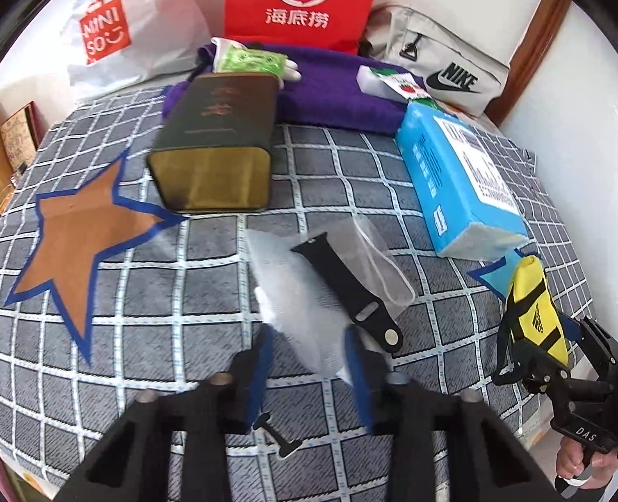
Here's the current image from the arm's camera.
How far is the point at (153, 375) from me, looking through this camera? No need to be exact.
About 0.11 m.
Check: the point at (199, 309) nearer than 0.3 m to camera?
Yes.
If I'm looking through this camera, how far away is the point at (214, 391)? No need to be exact.
About 0.07 m.
